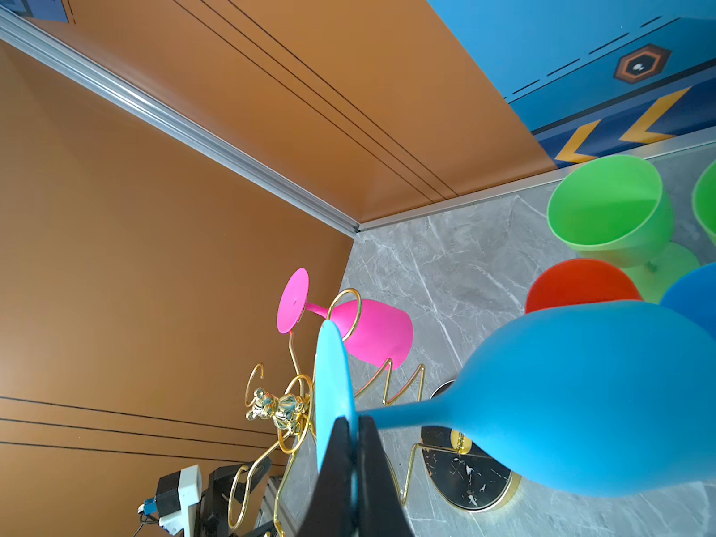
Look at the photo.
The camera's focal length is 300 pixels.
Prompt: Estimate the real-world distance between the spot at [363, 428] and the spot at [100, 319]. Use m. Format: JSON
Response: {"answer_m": 0.803}

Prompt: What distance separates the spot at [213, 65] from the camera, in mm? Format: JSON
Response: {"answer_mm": 536}

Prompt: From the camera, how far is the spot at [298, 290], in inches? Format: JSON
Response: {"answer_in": 14.2}

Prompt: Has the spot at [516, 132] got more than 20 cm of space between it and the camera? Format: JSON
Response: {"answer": true}

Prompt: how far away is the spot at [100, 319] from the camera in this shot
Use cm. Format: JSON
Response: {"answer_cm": 65.4}

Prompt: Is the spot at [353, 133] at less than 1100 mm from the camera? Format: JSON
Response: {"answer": true}

